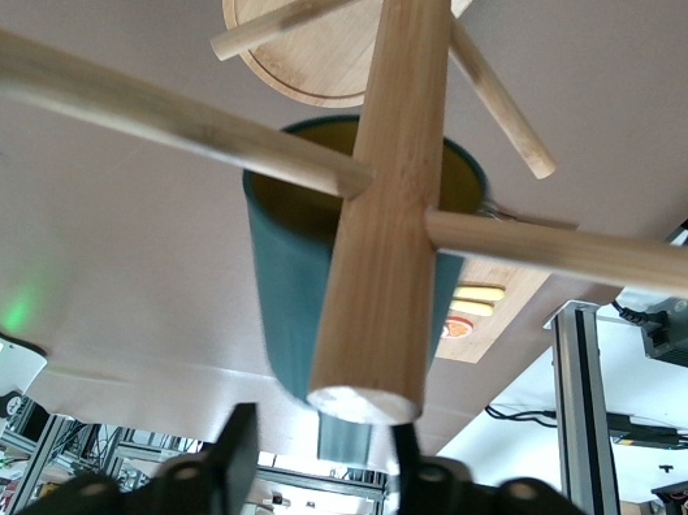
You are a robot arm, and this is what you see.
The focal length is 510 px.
Q: I need to line up with the cup @ (284, 269). How far sideways?
A: Close to 1.0 cm left.
Q: Q: Based on the wrist camera image, which vertical direction must the end effector shift to point directly at the cup @ (284, 269)?
A: Shift up, then it points at the cup @ (284, 269).
Q: camera to the cup @ (284, 269) distance pls
A: It's about 15.2 cm away.
